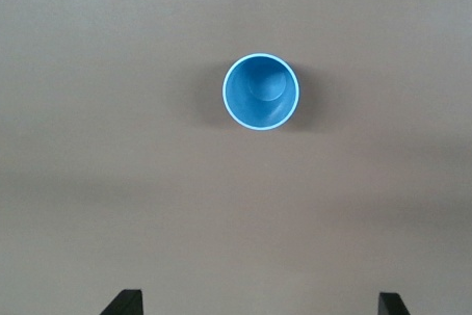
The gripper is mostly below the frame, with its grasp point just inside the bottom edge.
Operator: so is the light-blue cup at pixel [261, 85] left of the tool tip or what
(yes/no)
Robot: yes
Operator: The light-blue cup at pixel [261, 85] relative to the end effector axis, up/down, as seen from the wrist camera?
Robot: up 106 mm
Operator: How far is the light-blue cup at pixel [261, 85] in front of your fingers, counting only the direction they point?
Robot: about 363 mm
